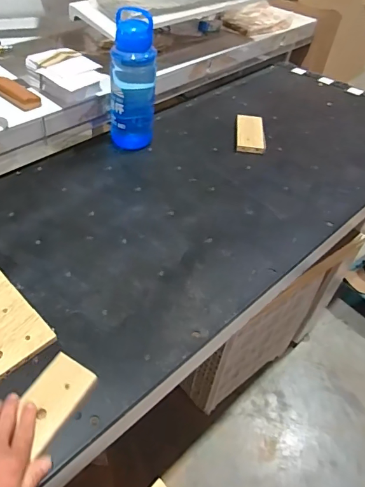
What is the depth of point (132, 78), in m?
0.886
